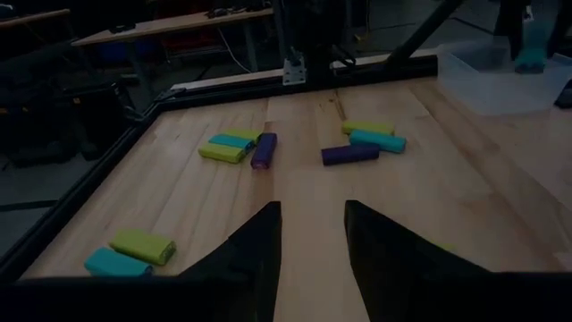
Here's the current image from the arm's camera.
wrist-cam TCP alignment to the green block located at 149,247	Left 15.6 cm, then down 13.1 cm.
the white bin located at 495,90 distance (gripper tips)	44.0 cm.
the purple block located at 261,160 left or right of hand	Left.
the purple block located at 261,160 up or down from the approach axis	Down.
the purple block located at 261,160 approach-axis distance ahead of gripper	28.8 cm.
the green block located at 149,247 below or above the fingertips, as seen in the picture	Below.
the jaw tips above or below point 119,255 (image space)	Above.
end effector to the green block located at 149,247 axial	15.8 cm.
